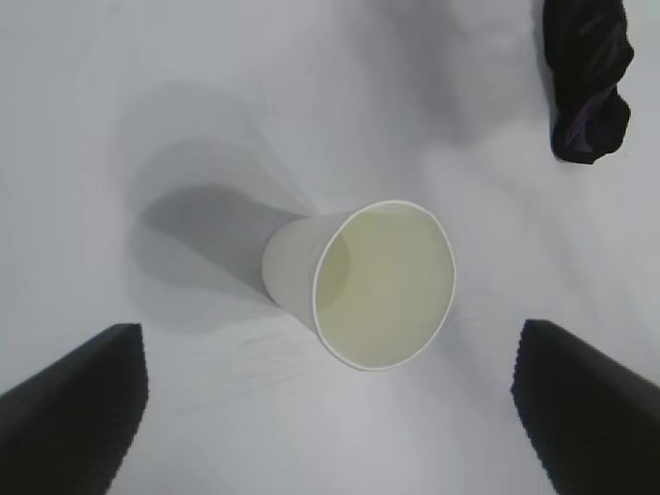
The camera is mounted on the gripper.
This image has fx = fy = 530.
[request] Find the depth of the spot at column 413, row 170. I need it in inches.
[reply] 12.5 in.
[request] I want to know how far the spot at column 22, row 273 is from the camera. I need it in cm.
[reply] 21.9 cm.
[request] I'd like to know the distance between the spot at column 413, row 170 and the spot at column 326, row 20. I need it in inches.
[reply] 3.8 in.
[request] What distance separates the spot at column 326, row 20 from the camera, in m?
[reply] 0.284 m.
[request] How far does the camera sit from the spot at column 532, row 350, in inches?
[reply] 4.6 in.
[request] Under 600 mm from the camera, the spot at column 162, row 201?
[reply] Yes.
